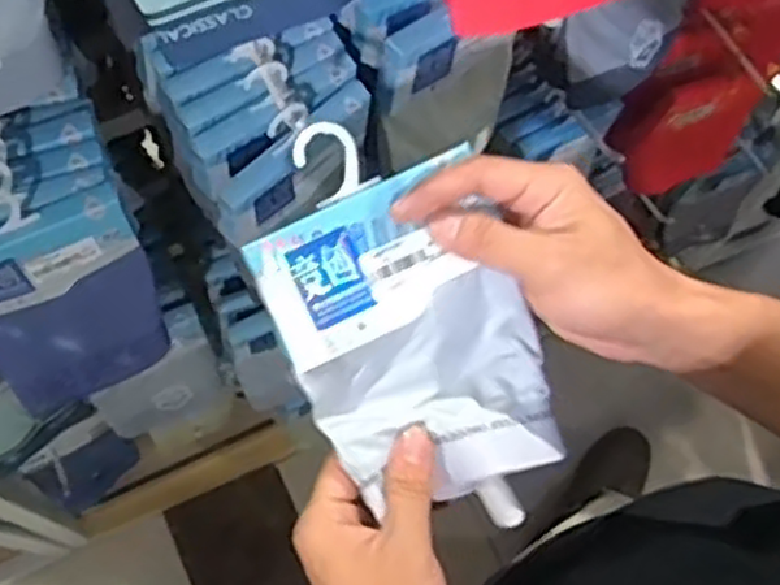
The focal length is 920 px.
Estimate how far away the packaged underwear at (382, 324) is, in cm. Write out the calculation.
Endpoints: (320, 124), (454, 499)
Physical size ≈ 19.8 cm
Apparent size = √((454 - 320)² + (499 - 124)²) = 398 px
Depth = focal length × physical size / apparent size = 920 × 19.8 / 398 = 45.8 cm
